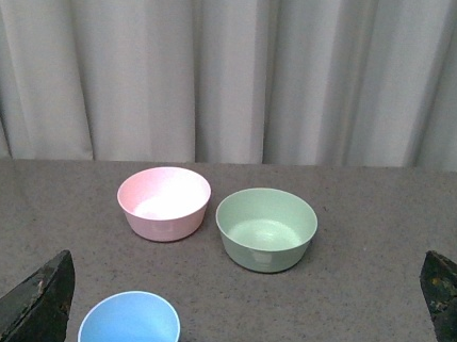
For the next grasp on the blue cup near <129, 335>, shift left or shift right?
Left

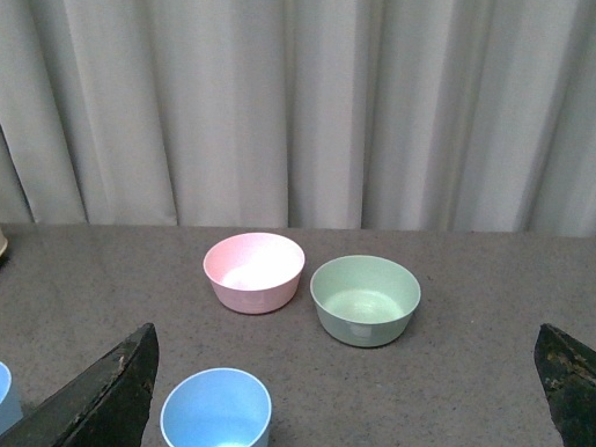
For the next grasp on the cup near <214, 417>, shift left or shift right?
Left

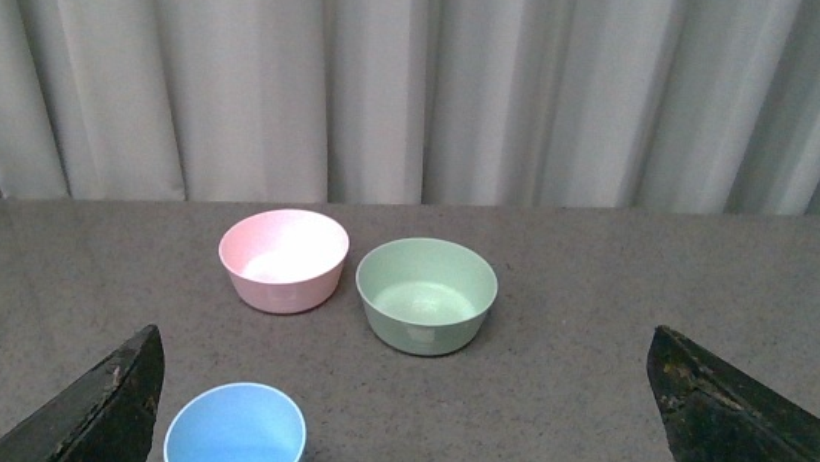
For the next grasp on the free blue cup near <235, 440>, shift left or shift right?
Left

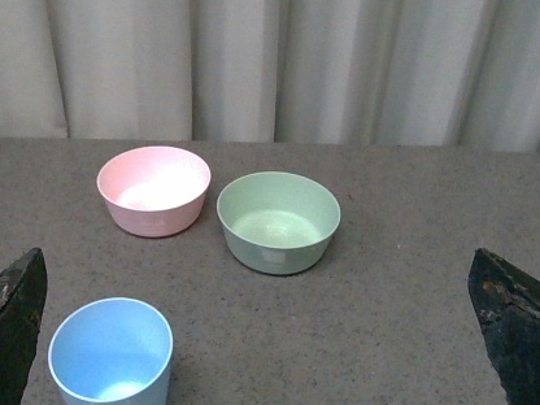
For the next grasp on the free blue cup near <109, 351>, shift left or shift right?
Left

